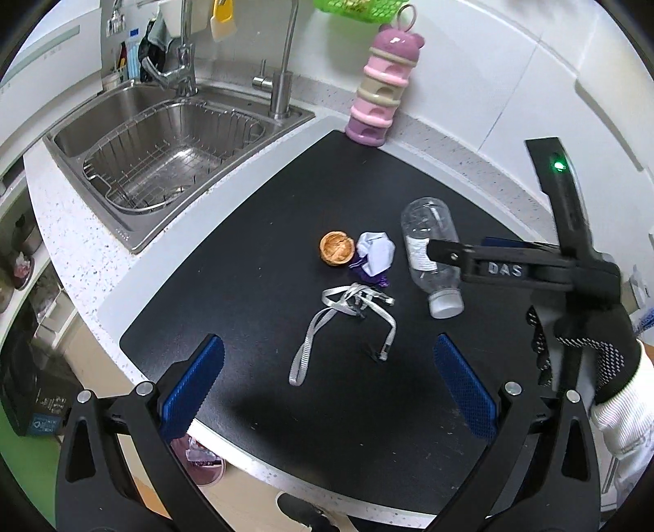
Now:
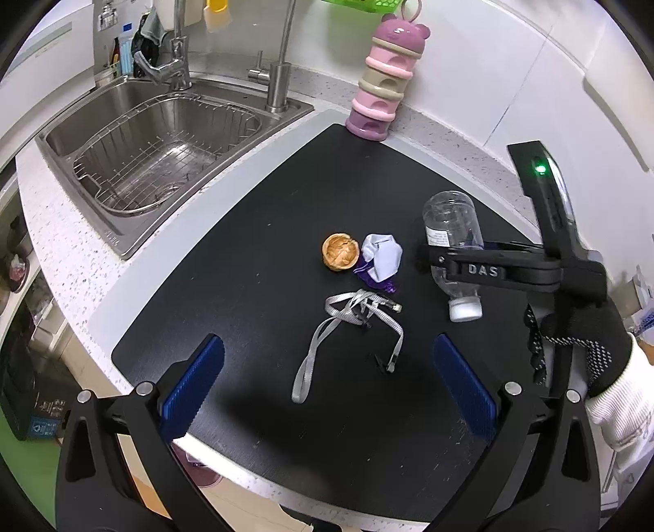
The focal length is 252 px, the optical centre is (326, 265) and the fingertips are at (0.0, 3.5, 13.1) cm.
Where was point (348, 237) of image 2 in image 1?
[344, 235]
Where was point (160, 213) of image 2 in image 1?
[168, 212]
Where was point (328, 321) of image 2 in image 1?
[324, 310]
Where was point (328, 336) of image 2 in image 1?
[324, 325]
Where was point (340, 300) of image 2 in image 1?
[336, 293]
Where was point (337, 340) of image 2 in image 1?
[333, 328]
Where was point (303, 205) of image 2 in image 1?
[302, 206]
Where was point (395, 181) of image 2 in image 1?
[391, 184]
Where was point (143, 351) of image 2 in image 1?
[150, 339]
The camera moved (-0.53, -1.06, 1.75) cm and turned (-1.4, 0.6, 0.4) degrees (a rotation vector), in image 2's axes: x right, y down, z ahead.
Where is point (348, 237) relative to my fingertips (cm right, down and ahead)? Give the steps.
In image 1: (344, 235)
Lens distortion: small
Corrected for the turn = (344, 235) rotated by (1.4, -0.6, -0.4) degrees = (341, 229)
Parallax in y = 229 − 237 = -8 px, too small to triangulate
Depth by eye ≈ 23.6 cm
Right of the camera = (x − centre x) × depth / focal length = (348 − 326) × 23.6 / 252 = 2.1 cm
Down from the camera = (y − centre y) × depth / focal length = (237 − 265) × 23.6 / 252 = -2.6 cm
From the fingertips = (right, down, depth) − fingertips = (2.1, -2.6, 23.6) − (0.0, 3.5, 13.1) = (2.1, -6.1, 10.5) cm
Between the fingers? no
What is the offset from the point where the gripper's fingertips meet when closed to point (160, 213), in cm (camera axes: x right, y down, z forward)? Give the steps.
In image 1: (168, 212)
Lens distortion: too large to triangulate
Depth by eye ≈ 22.0 cm
Right of the camera ≈ -17.6 cm
Down from the camera ≈ -5.5 cm
From the fingertips = (right, down, depth) − fingertips = (-17.6, -5.5, 22.0) − (0.0, 3.5, 13.1) = (-17.6, -9.0, 8.9) cm
Between the fingers? no
